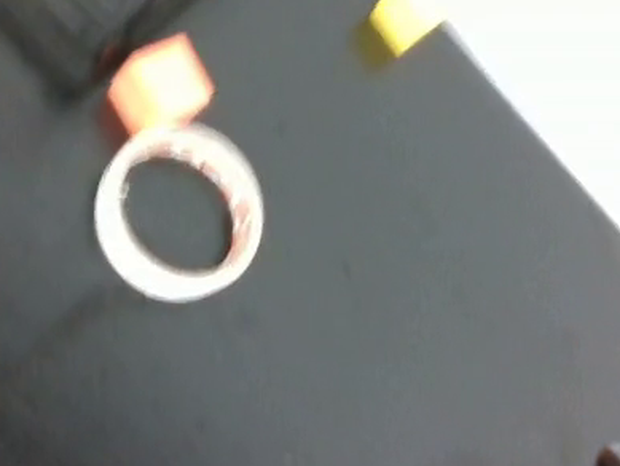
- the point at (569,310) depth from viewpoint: 0.707 meters
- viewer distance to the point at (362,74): 0.666 meters
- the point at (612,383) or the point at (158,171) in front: the point at (158,171)
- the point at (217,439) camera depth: 0.531 meters
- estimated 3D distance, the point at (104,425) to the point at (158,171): 0.150 meters
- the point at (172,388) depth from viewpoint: 0.527 meters
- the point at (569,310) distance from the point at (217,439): 0.302 meters
